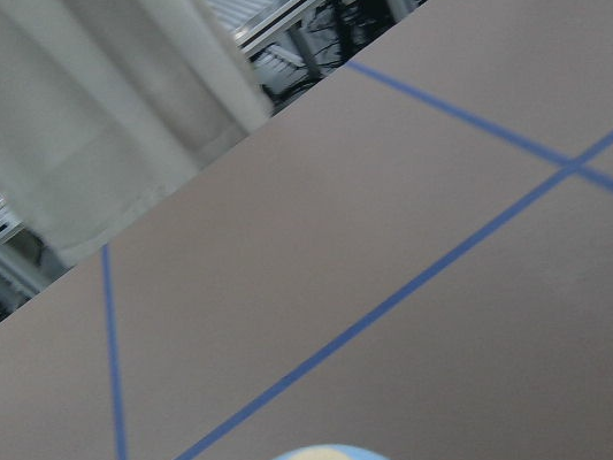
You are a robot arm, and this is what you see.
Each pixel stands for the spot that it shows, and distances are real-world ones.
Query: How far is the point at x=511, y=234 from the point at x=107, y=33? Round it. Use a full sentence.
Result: The 3D distance between the point at x=511, y=234 and the point at x=107, y=33 comes to 59 cm.
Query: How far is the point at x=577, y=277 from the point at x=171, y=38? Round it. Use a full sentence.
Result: The 3D distance between the point at x=577, y=277 and the point at x=171, y=38 comes to 59 cm.
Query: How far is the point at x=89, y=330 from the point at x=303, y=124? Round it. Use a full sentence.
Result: The 3D distance between the point at x=89, y=330 and the point at x=303, y=124 comes to 36 cm.
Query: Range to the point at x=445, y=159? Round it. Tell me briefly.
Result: The point at x=445, y=159 sits 51 cm from the camera.
